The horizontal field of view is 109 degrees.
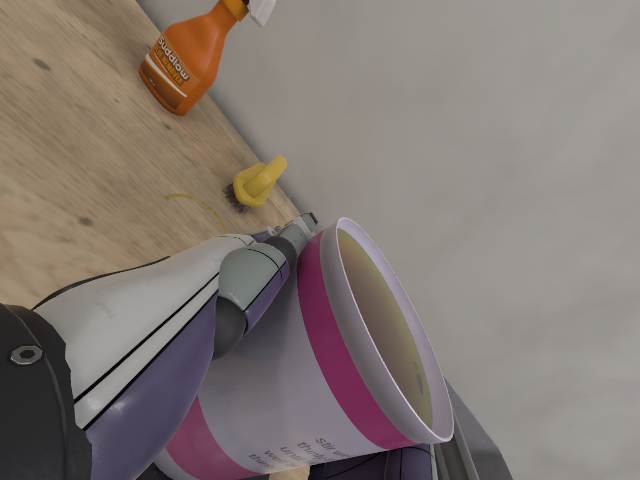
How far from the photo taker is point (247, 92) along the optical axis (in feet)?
1.62

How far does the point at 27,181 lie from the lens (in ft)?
0.57

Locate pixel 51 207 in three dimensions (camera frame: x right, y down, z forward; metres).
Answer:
(-0.209, -0.025, 0.179)

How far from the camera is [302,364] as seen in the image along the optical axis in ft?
0.33

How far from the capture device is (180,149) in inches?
13.26

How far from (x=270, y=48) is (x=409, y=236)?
0.51 meters

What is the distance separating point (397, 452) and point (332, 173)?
50.1 cm

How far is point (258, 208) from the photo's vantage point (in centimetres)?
43.7

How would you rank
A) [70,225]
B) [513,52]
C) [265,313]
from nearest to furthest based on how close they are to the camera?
[265,313]
[70,225]
[513,52]

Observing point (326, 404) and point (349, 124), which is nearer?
point (326, 404)

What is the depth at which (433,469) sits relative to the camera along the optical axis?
0.413ft

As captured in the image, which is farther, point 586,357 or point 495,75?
point 586,357

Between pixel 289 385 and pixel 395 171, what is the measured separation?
51.6 centimetres

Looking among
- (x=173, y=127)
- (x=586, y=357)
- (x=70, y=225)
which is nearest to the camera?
(x=70, y=225)

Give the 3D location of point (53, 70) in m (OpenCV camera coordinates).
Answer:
(-0.273, -0.173, 0.236)

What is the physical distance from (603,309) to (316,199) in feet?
2.71

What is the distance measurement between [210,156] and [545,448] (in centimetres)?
157.3

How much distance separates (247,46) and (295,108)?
14.1 cm

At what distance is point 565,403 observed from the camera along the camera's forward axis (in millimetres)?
803

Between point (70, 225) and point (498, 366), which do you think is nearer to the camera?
point (70, 225)

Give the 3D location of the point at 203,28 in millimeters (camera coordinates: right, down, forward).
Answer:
(-154, -280, 306)

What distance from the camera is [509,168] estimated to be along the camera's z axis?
498 millimetres

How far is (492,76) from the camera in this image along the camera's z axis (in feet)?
1.42
